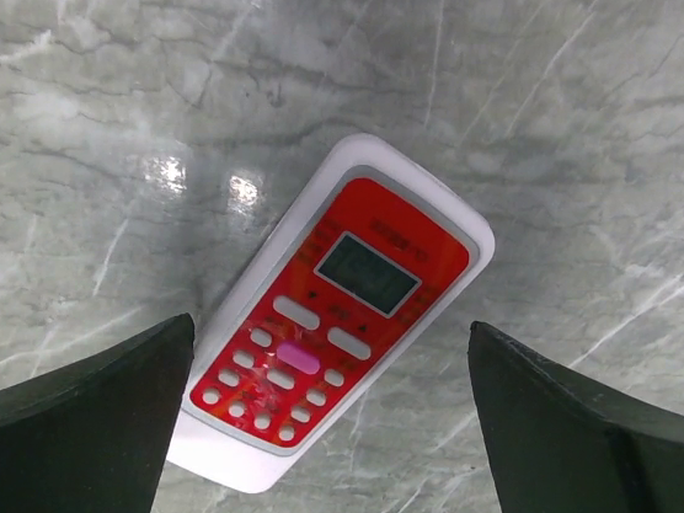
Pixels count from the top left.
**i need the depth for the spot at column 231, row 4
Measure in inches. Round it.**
5 in or so.

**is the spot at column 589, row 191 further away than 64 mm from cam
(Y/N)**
Y

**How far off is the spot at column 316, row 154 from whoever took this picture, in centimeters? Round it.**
14 cm.

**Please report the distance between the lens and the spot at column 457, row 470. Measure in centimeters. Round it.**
I'd estimate 20 cm.

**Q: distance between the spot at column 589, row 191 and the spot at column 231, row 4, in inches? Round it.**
Estimated: 4 in.

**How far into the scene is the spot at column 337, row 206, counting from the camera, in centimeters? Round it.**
Its depth is about 13 cm.

